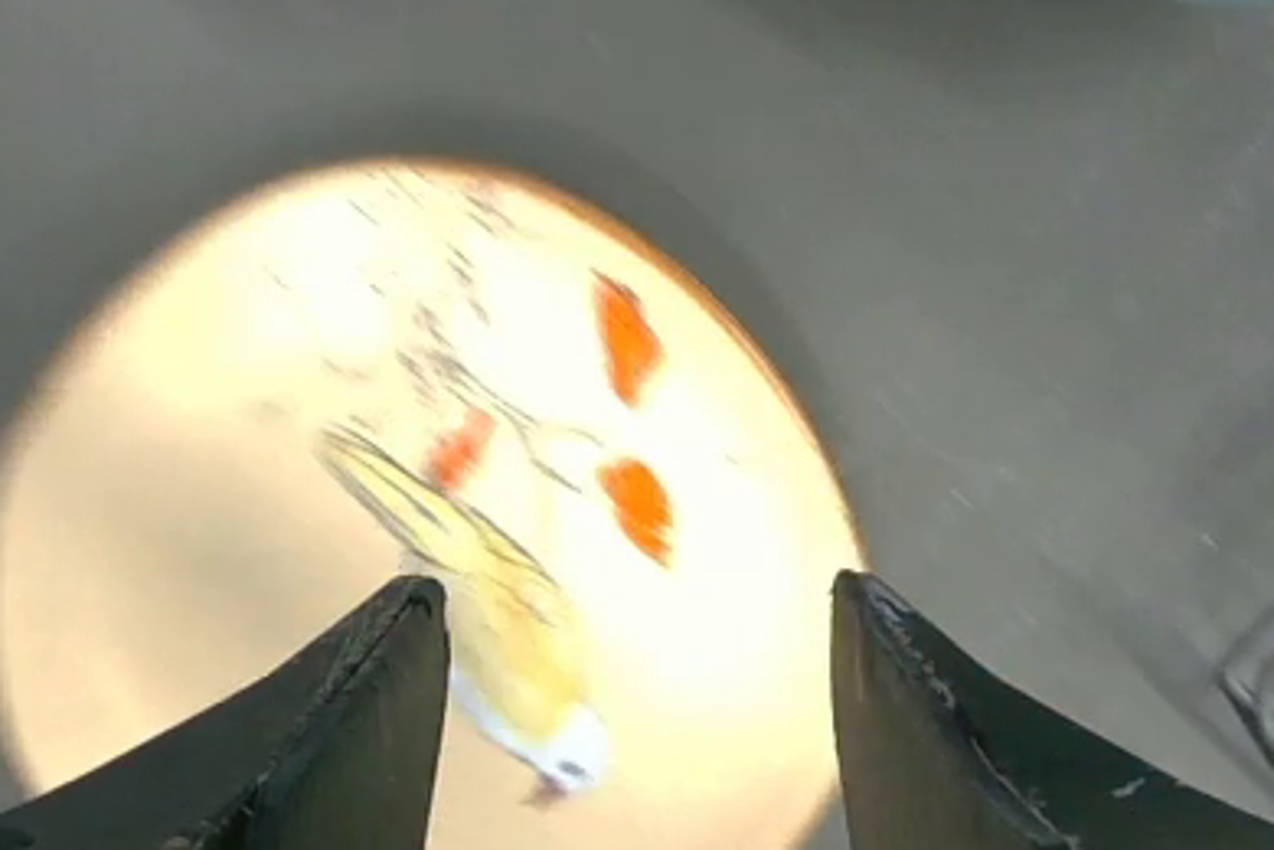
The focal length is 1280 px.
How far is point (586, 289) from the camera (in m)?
0.289
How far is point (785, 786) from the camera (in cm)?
29.1
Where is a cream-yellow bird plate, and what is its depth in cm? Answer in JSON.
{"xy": [393, 367], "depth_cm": 29.8}
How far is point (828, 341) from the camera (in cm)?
30.1
